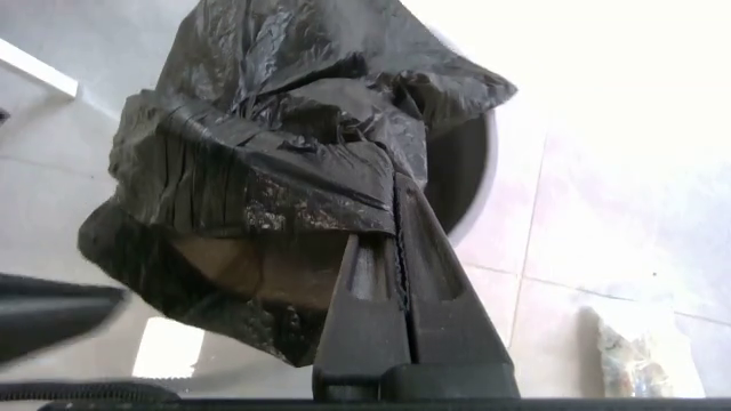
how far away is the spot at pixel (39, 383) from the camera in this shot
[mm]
477 mm
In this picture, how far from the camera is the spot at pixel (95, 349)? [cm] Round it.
52 cm
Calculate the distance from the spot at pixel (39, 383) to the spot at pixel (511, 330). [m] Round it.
0.63 m
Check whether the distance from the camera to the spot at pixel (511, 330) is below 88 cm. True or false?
True
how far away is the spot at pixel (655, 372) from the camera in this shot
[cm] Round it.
46 cm
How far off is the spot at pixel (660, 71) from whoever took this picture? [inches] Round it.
23 in
